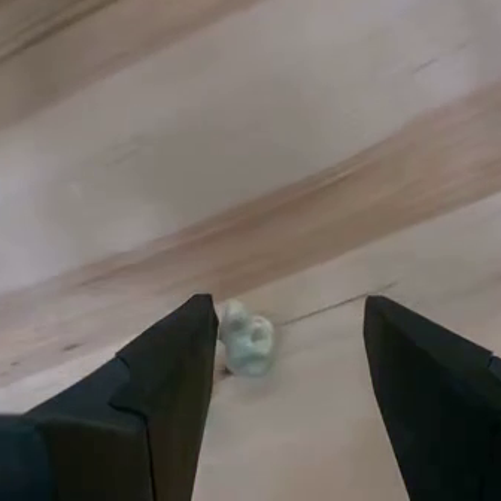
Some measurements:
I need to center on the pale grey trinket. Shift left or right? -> left
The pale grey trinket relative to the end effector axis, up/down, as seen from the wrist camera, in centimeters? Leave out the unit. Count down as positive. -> +0.6
